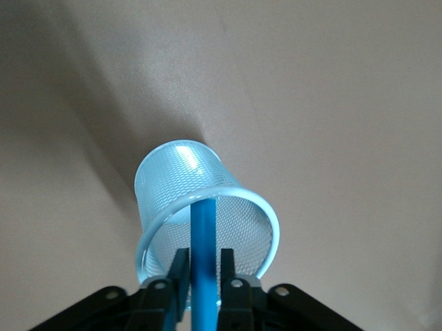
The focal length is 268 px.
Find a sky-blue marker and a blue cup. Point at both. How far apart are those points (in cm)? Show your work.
Sky-blue marker: at (203, 231), depth ≈ 15.1 cm
Blue cup: at (169, 176), depth ≈ 16.7 cm
Offset across the image ≈ 3.8 cm
Depth offset = 16.7 - 15.1 = 1.6 cm
Straight-line distance = √(offset across the image² + depth offset²) = √(3.8² + 1.6²) = 4.1 cm
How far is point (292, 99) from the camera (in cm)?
25.0
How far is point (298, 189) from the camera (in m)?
0.29
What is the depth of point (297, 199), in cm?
29.8
